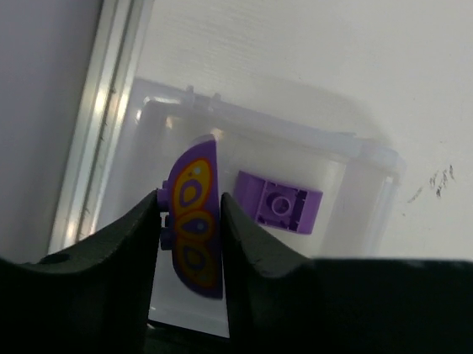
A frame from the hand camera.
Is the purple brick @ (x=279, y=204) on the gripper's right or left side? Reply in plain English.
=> Aligning the TCP with the purple brick @ (x=279, y=204) requires a shift to the right.
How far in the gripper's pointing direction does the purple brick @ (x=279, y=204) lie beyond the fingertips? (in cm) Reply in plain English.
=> Moving straight along its axis, the tool tip reaches the level of the purple brick @ (x=279, y=204) after 4.1 centimeters.
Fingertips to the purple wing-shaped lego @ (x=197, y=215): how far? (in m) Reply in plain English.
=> The gap from the gripper tips to the purple wing-shaped lego @ (x=197, y=215) is around 0.029 meters.
